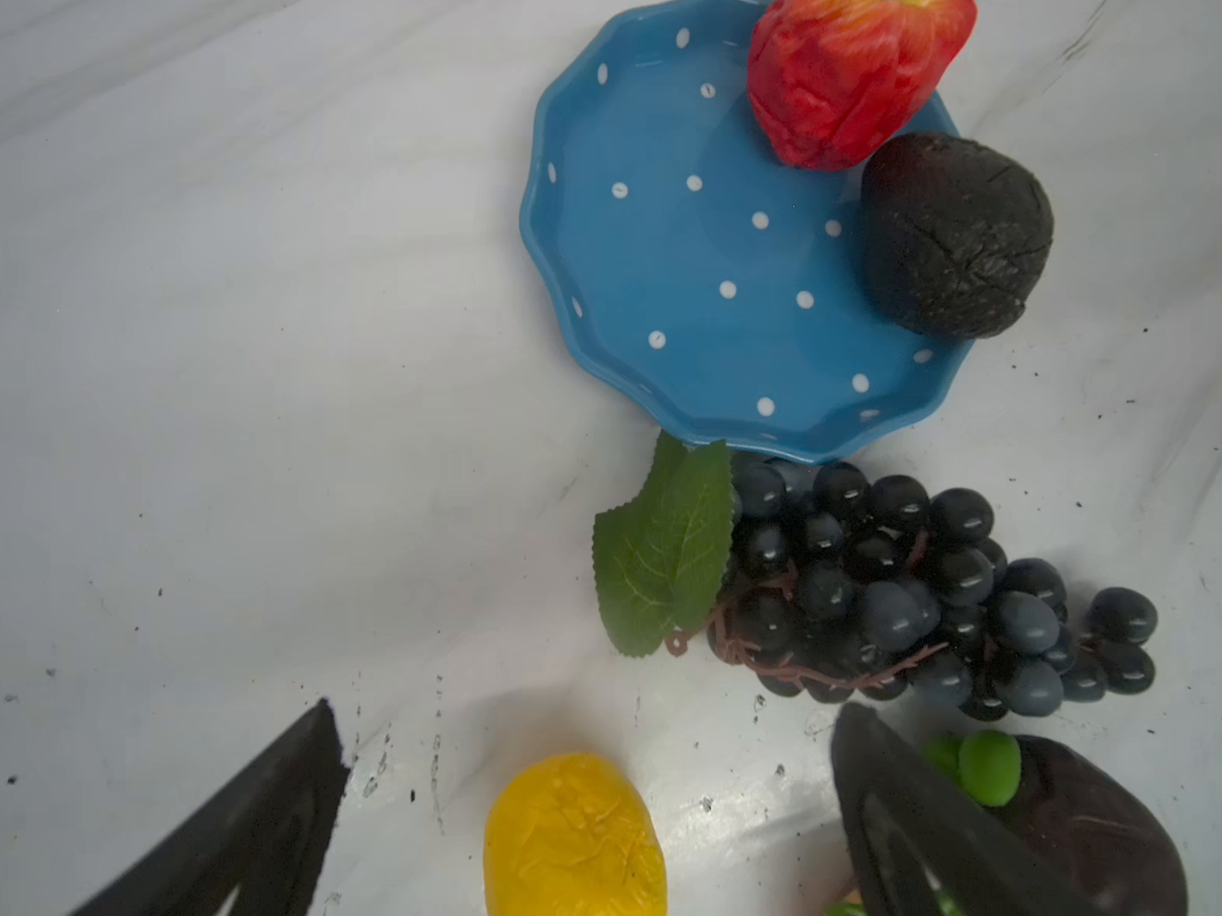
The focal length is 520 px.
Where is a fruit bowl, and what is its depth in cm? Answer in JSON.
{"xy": [691, 246], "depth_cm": 21.7}
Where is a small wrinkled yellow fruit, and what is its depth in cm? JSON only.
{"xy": [573, 855], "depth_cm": 14.9}
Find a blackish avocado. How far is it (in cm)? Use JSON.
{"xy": [955, 224], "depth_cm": 17.0}
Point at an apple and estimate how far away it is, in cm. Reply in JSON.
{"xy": [852, 49], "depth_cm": 17.0}
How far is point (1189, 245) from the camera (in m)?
0.26
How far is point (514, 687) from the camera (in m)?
0.19
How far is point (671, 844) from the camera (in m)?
0.19
